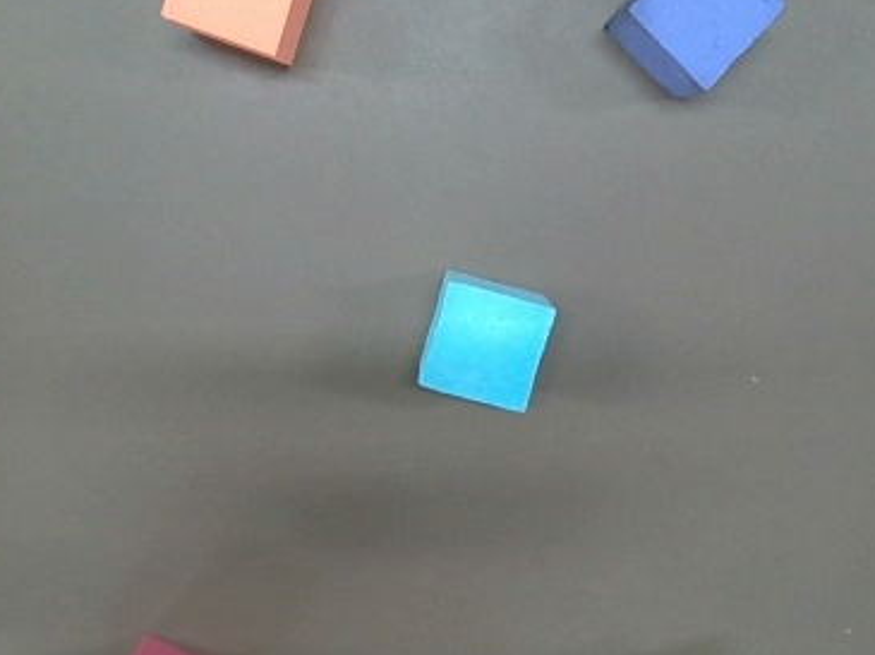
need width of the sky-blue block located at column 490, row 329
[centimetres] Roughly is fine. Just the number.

6

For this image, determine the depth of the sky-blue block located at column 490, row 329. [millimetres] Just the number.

499

